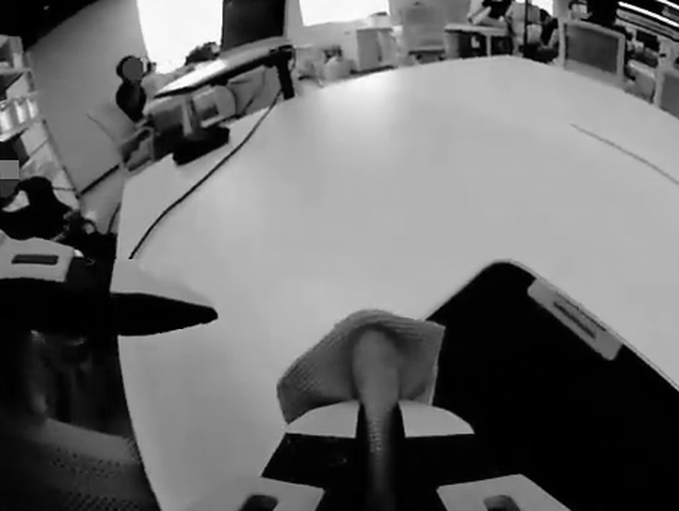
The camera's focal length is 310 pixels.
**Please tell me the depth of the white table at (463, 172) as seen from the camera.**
25.6 cm

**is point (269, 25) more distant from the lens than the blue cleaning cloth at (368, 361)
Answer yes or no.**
yes

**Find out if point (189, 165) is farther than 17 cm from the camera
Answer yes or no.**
yes

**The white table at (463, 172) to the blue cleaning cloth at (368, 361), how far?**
20.8 cm

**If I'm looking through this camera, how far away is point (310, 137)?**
37.3 cm

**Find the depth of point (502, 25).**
277.4 cm

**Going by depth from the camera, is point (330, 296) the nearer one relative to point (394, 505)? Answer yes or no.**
no

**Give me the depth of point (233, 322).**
18.2 cm

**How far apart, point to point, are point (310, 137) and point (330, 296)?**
26.1 cm

